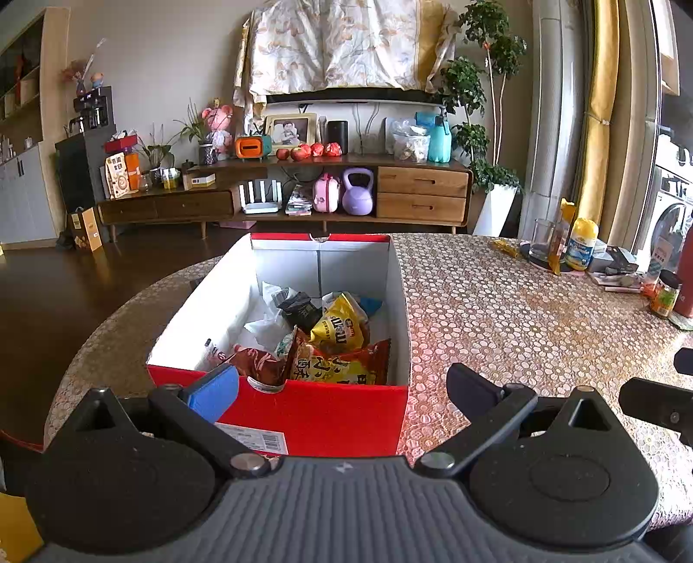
depth check: the orange-yellow bag near x=342, y=366 beyond the sideboard near x=303, y=195? Write 1 for yes and 0 for no.
0

Tell me how far into the scene the brown bag near x=255, y=364 sits, measured from the camera.
28.8 cm.

What is the Euclidean distance between the patterned cloth near x=519, y=320 and the dark packet near x=303, y=307?
31.9 cm.

